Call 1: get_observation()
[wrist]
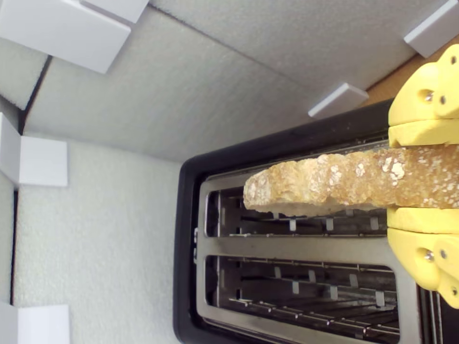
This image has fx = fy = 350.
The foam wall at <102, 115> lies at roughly 54 cm from the camera.
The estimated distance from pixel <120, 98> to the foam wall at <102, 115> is 5 cm.
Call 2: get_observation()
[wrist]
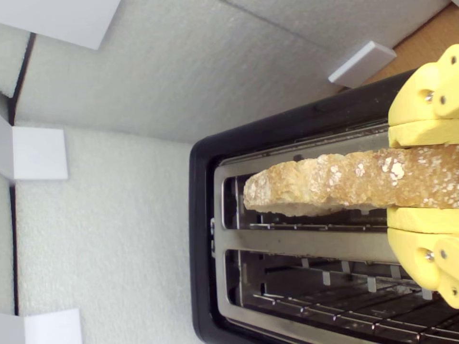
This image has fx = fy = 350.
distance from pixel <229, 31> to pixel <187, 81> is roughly 10 cm
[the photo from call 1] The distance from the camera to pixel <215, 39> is 48 cm.
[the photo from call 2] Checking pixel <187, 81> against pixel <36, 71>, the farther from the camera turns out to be pixel <187, 81>.
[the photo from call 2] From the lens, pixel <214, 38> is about 47 cm away.
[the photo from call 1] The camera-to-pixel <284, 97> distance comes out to 62 cm.
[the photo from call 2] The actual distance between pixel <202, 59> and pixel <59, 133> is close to 23 cm.
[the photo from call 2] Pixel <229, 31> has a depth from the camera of 46 cm.
